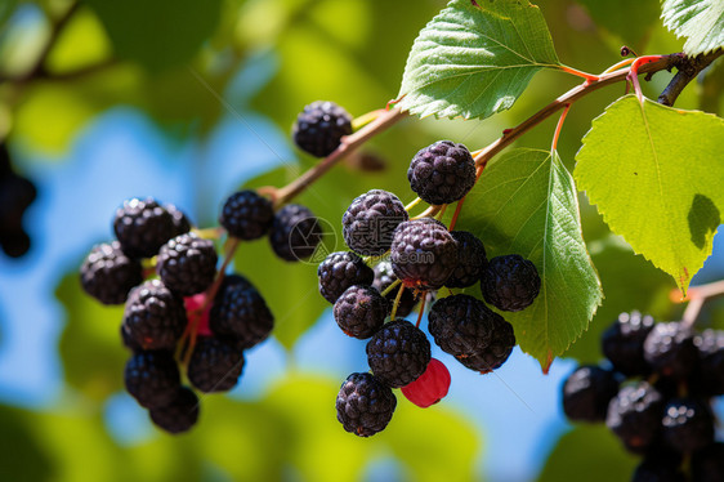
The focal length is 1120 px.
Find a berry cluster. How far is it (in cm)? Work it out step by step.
Pixel: (418, 280)
Edges: (381, 429), (448, 141)
Apparent span = sqrt((448 - 381)^2 + (429 - 141)^2) = 296 px
Physical span ≈ 6.1 cm
Distance from the camera = focal length * physical span / apparent span = 1120 * 6.1 / 296 = 23.1 cm
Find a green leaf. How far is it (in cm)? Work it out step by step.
Pixel: (540, 237)
Edges: (509, 152), (568, 346)
Apparent span = sqrt((568 - 509)^2 + (346 - 152)^2) = 203 px
Physical span ≈ 4.3 cm
Distance from the camera = focal length * physical span / apparent span = 1120 * 4.3 / 203 = 23.7 cm
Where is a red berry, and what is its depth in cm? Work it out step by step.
Pixel: (429, 385)
Edges: (412, 402), (446, 367)
Apparent span = sqrt((446 - 412)^2 + (402 - 367)^2) = 49 px
Physical span ≈ 1.0 cm
Distance from the camera = focal length * physical span / apparent span = 1120 * 1.0 / 49 = 22.9 cm
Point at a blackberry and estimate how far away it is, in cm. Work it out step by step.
Pixel: (241, 312)
Edges: (223, 281), (258, 342)
Apparent span = sqrt((258 - 223)^2 + (342 - 281)^2) = 70 px
Physical span ≈ 1.8 cm
Distance from the camera = focal length * physical span / apparent span = 1120 * 1.8 / 70 = 28.8 cm
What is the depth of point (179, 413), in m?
0.30
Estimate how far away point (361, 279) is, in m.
0.24
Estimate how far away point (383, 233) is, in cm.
23.4
